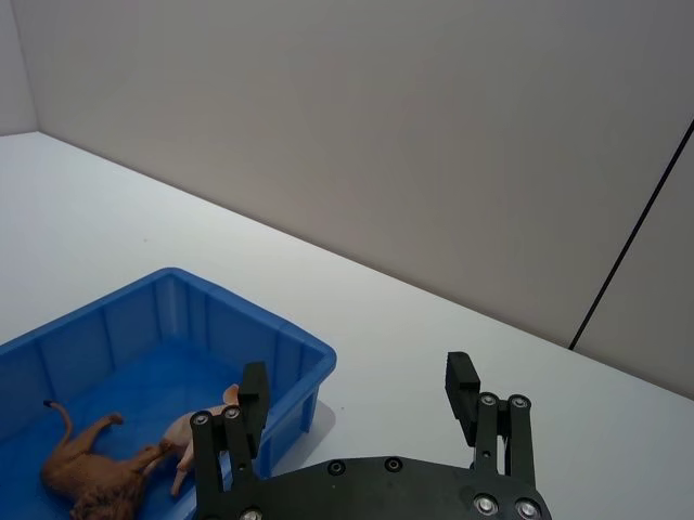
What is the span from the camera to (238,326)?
339 mm

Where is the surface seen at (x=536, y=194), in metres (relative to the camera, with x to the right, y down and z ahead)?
(0.190, -0.066, 0.422)

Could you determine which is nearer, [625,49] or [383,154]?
[625,49]

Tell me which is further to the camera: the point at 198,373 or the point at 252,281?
the point at 252,281

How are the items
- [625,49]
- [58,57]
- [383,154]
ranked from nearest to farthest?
[625,49]
[383,154]
[58,57]

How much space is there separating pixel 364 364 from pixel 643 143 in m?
0.311

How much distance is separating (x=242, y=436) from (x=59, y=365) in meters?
0.231

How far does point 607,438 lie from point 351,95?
1.366 ft

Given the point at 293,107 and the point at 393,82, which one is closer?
the point at 393,82

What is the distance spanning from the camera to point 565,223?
418mm

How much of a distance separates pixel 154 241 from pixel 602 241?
50.2 centimetres

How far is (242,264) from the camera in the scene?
0.514 meters

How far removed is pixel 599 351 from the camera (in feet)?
1.475

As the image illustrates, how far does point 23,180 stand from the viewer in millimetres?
627

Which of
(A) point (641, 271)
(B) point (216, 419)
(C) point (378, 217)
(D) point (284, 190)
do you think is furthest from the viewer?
(D) point (284, 190)

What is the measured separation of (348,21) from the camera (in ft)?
1.468

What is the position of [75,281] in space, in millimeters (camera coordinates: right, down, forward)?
(-284, 22, 447)

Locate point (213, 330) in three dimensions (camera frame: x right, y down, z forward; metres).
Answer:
(-0.111, 0.059, 0.359)

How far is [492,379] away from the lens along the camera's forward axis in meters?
0.403

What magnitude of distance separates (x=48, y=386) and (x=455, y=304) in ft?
1.308

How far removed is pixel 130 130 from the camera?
0.684m

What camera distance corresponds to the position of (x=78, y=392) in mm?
316

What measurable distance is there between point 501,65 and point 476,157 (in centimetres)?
8.7
